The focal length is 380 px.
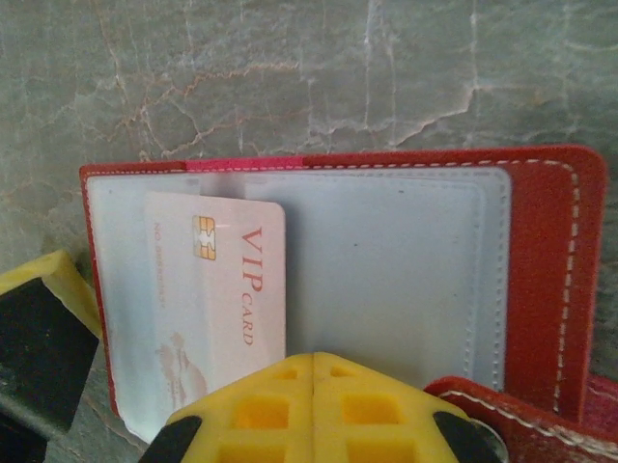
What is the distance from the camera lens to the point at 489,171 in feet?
0.227

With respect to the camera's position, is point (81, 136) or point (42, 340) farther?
point (81, 136)

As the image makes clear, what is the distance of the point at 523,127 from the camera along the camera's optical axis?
6.9 cm

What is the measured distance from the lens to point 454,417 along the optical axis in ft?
0.202

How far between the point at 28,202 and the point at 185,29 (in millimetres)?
135

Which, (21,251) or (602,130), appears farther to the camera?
(21,251)

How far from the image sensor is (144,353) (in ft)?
0.447

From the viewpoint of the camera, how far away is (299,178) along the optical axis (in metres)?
0.091

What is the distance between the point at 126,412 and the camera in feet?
0.493

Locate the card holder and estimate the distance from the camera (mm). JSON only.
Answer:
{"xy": [540, 269], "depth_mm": 67}

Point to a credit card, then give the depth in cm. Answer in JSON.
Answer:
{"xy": [228, 290], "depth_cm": 10.6}

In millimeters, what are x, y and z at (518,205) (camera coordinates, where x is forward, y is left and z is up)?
(67, -37, 4)

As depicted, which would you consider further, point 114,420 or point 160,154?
point 114,420

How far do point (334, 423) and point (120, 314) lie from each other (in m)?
0.111

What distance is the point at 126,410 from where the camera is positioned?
0.151m

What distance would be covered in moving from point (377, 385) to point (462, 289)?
0.025m

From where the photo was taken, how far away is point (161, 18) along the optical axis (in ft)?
0.374

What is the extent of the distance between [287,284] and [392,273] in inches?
1.13

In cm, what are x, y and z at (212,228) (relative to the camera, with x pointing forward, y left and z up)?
(10.6, 2.8, 0.0)
